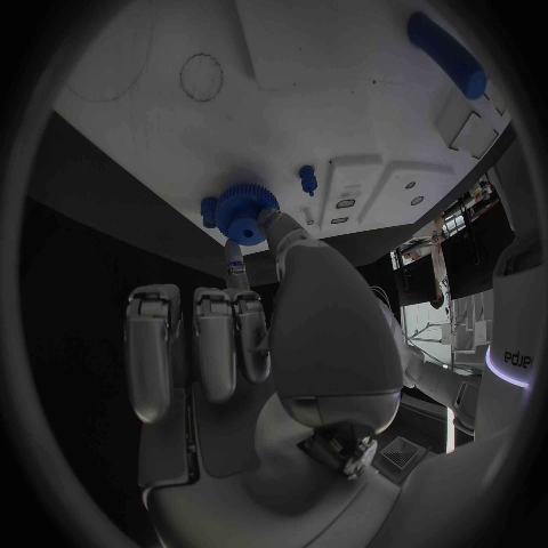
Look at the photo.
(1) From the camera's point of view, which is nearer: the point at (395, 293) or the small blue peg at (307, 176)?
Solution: The small blue peg at (307, 176) is closer.
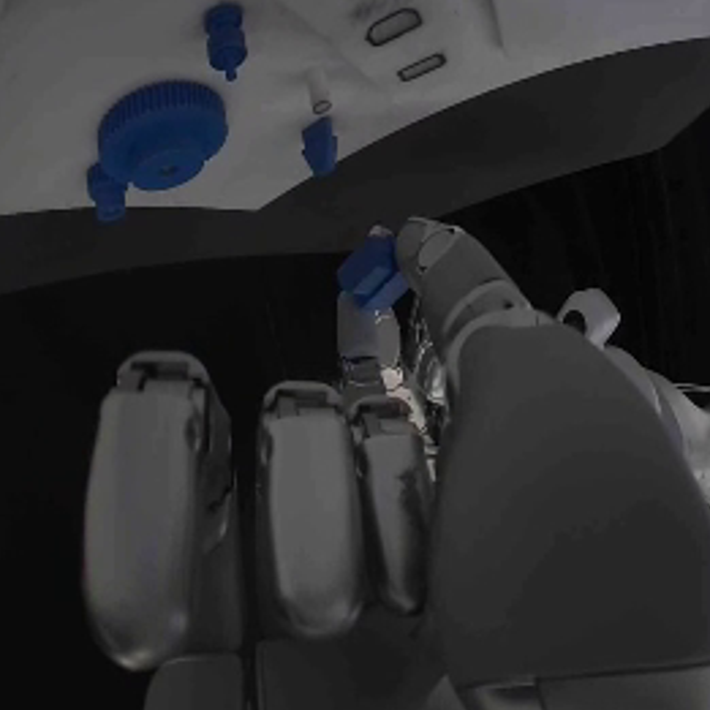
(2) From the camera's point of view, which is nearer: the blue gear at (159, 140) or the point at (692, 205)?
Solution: The blue gear at (159, 140) is closer.
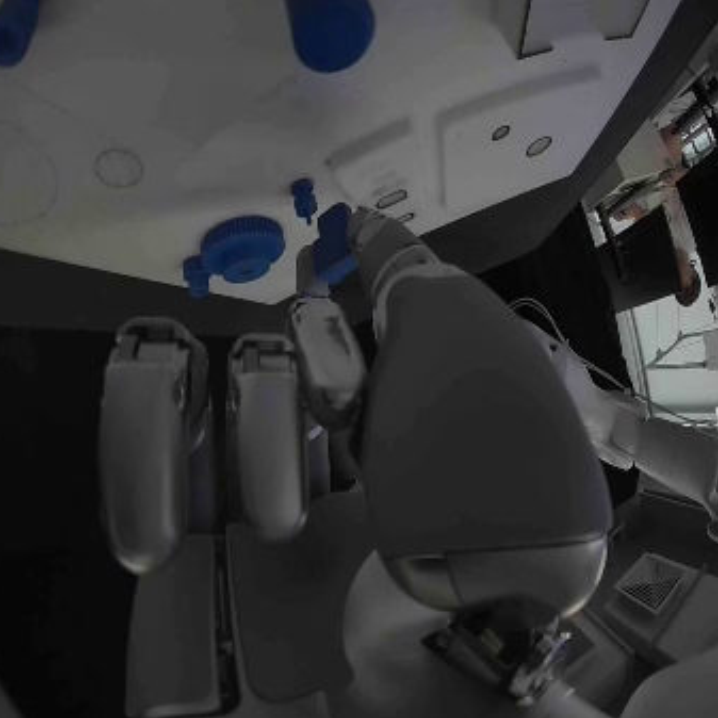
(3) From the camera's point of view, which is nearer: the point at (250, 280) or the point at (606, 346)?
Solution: The point at (250, 280) is closer.
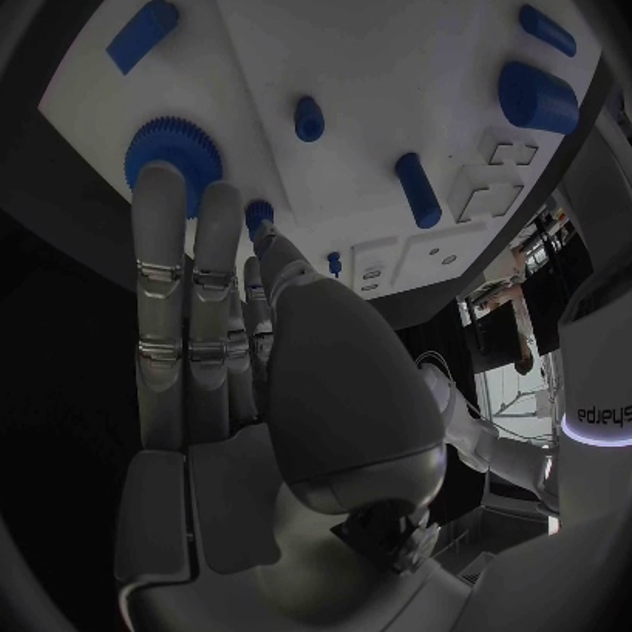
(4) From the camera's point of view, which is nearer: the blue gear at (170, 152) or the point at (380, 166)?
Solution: The blue gear at (170, 152) is closer.
